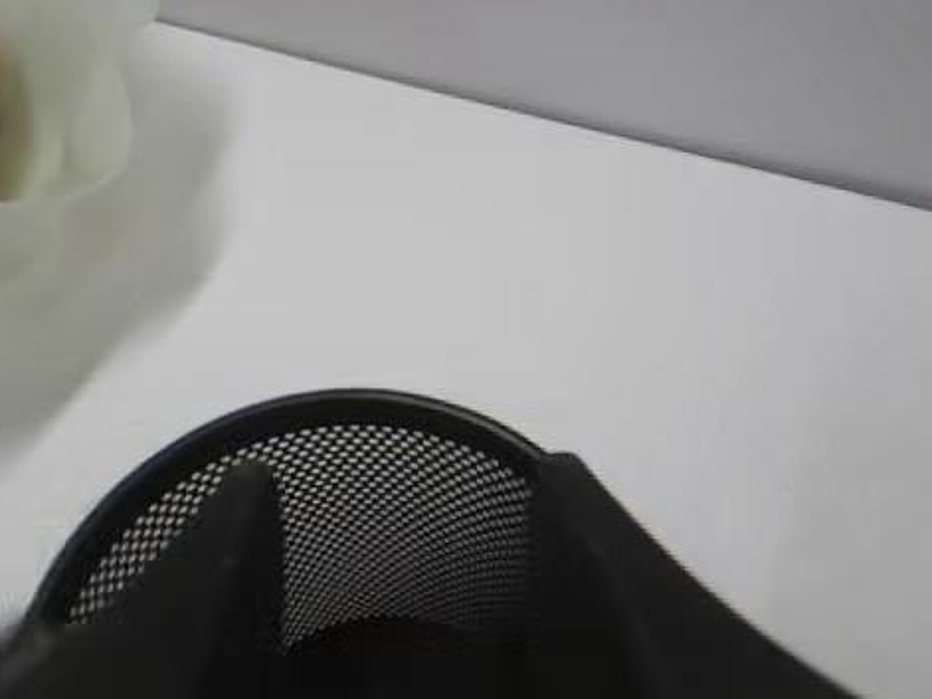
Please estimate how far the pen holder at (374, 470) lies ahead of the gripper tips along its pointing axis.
3.9 cm
